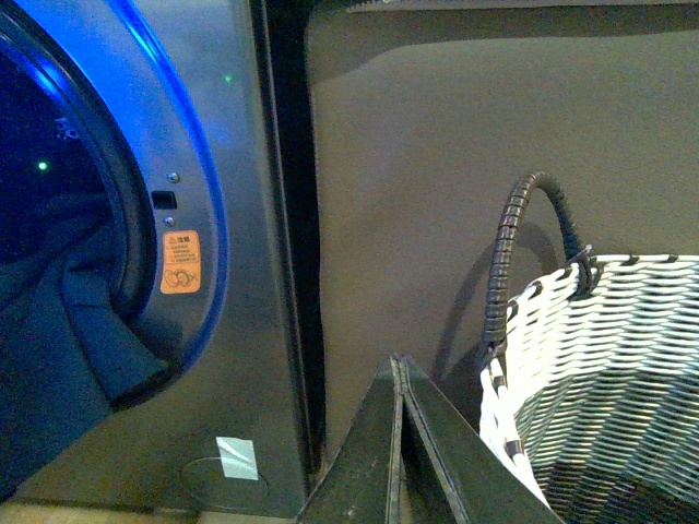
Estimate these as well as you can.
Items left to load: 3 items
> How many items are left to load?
There are 3 items left to load.
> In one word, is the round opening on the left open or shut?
Open
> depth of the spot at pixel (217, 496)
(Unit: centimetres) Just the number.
54.6
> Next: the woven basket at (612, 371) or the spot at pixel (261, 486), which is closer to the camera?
woven basket at (612, 371)
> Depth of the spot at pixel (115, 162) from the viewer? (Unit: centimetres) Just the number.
33.3
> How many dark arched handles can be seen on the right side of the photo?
There is one dark arched handle.
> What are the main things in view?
In view are a grey machine with a round opening, dark blue cloth, an orange sticker, a small white piece of paper, a black and white woven basket and the pointed gripper.
